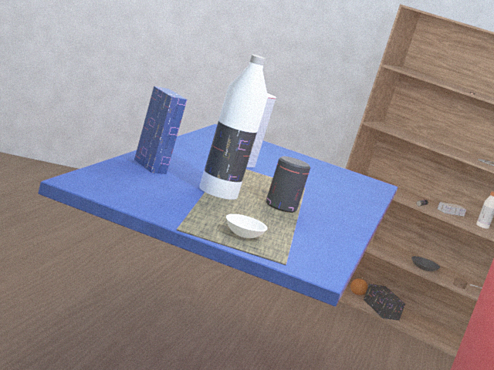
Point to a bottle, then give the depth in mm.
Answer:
(235, 132), 1809 mm

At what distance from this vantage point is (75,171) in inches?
68.01

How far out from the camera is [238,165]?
1834mm

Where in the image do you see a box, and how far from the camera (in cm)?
(160, 129), 187.1 cm

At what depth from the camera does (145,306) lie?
2.851m

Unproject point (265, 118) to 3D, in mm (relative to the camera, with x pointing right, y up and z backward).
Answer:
(47, 171, -2185)

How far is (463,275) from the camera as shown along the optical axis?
3423 mm

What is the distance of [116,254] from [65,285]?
1.371ft

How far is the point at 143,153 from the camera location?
192.1 cm

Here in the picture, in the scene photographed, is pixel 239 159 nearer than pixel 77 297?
Yes

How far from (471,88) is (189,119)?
1460 mm

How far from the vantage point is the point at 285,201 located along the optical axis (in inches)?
73.86

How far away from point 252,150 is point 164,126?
391mm

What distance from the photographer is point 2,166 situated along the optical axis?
151.53 inches

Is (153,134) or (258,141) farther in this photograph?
(258,141)

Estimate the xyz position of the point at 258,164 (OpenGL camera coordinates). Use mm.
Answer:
(30, 55, -2279)

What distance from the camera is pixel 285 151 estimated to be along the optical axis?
2557 millimetres

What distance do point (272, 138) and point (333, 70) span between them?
18.23 inches

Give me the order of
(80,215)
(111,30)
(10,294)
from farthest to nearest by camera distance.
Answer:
(111,30), (80,215), (10,294)
